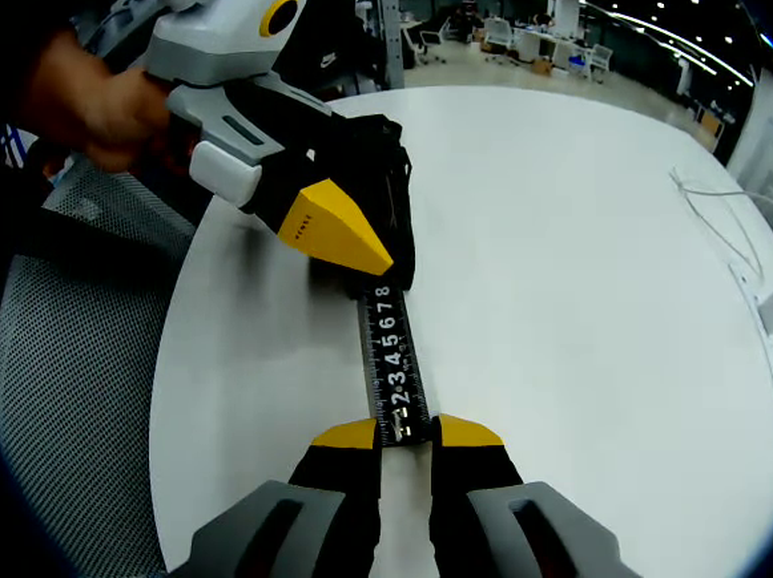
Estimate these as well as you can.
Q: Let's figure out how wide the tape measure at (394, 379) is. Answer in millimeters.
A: Approximately 22 mm.
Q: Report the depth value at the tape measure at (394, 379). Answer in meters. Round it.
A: Approximately 0.12 m.
